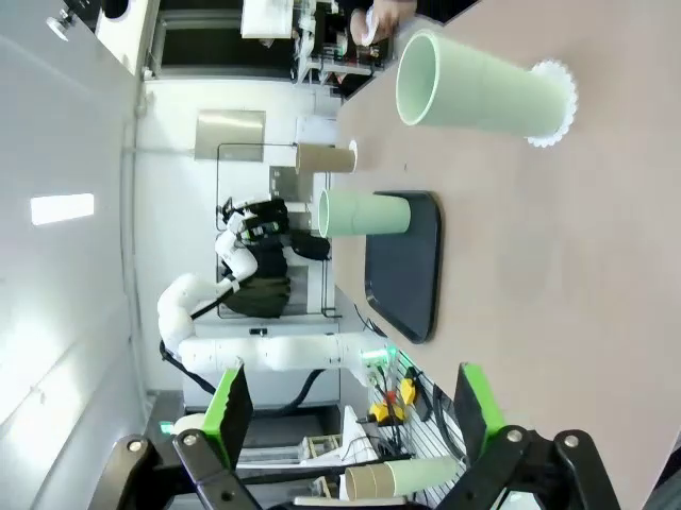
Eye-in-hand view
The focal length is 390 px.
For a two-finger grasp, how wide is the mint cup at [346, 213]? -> 2.8 in
